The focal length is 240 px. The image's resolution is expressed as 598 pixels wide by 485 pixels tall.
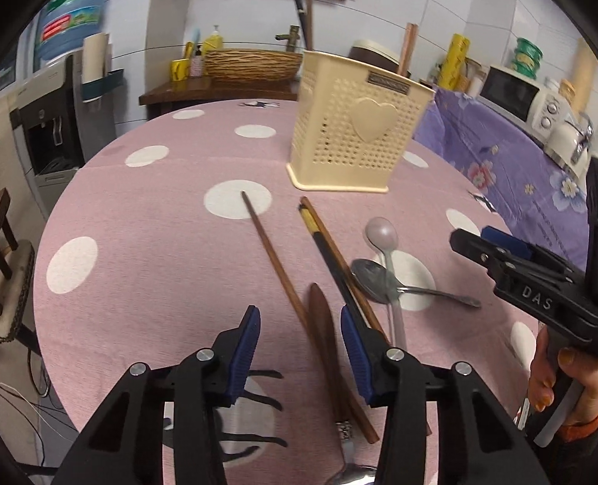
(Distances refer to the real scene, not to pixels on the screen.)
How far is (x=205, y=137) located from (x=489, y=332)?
472 millimetres

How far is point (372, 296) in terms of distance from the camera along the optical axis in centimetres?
17.6

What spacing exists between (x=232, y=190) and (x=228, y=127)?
0.21 metres

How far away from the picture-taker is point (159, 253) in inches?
6.90

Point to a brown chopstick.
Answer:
(275, 261)

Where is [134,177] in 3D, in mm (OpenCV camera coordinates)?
(-212, -86, 243)

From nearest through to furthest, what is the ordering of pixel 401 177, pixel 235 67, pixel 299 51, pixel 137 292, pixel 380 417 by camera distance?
1. pixel 380 417
2. pixel 137 292
3. pixel 401 177
4. pixel 235 67
5. pixel 299 51

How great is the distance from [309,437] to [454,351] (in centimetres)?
13.9

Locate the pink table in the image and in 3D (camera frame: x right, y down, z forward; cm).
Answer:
(147, 242), at (-13.6, -0.1, 18.0)

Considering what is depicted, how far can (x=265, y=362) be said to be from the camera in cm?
13.4

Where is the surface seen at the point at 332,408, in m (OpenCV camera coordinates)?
(0.021, 0.103, 0.118)

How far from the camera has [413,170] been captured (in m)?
0.39

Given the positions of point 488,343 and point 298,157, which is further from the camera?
point 298,157

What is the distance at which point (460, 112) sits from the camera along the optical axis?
748 mm

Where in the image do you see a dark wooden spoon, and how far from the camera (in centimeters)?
[323, 330], 15.3 centimeters

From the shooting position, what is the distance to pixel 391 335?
0.528 feet

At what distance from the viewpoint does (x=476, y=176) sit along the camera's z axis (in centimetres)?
68.0

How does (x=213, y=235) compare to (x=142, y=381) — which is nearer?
(x=142, y=381)

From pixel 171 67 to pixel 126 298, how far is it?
1.11 metres

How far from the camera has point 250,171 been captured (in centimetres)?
28.3
